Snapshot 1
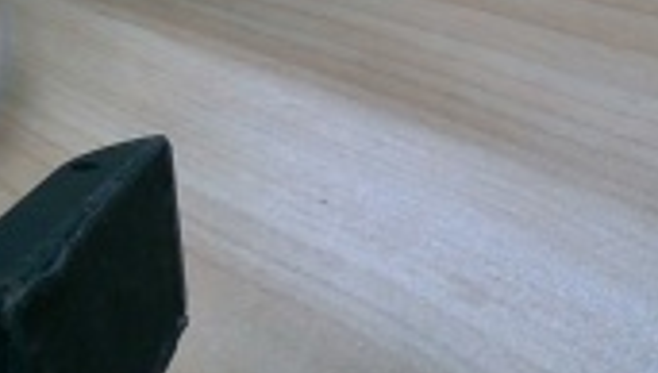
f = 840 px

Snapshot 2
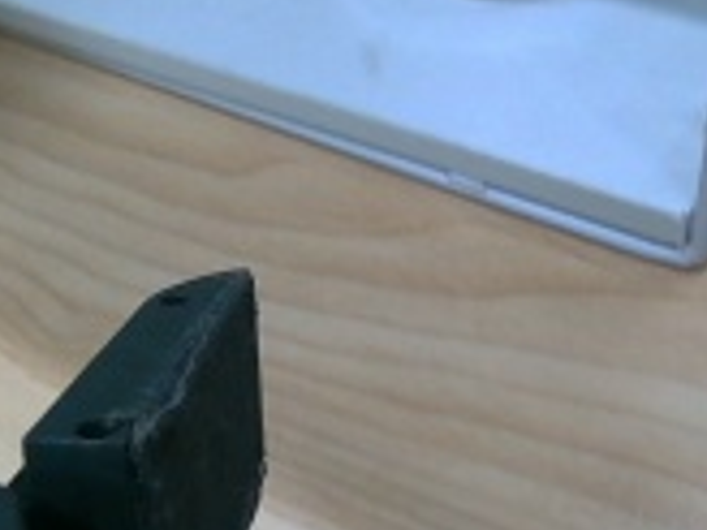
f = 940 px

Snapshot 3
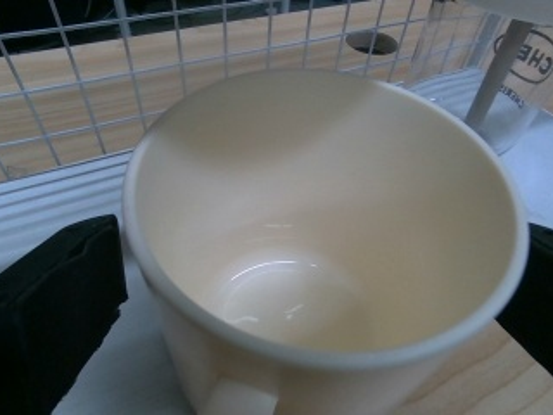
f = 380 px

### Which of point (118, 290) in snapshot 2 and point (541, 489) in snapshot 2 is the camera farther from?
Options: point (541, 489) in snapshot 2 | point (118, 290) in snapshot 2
point (118, 290) in snapshot 2

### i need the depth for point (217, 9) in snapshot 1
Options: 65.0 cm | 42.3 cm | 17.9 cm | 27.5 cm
17.9 cm

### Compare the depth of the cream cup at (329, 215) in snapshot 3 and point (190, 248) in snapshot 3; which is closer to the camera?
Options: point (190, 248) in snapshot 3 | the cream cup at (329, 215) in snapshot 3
point (190, 248) in snapshot 3

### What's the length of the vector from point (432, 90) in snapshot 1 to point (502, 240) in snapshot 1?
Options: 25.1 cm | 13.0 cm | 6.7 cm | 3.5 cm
3.5 cm

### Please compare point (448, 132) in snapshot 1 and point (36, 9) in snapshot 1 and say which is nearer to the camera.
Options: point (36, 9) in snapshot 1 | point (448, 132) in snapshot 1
point (448, 132) in snapshot 1

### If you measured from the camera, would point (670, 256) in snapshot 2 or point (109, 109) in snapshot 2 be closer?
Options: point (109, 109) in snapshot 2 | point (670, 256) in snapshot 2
point (670, 256) in snapshot 2

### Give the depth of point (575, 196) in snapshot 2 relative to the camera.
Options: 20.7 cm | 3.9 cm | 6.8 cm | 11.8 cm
20.7 cm

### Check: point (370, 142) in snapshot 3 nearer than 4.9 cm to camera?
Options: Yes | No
No

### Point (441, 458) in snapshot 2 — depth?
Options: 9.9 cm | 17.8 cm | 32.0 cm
17.8 cm

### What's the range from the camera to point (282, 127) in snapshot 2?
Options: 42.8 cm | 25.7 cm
25.7 cm

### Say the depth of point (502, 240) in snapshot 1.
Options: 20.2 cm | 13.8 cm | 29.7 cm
13.8 cm

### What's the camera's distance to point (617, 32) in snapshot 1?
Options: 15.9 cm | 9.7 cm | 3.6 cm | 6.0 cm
15.9 cm

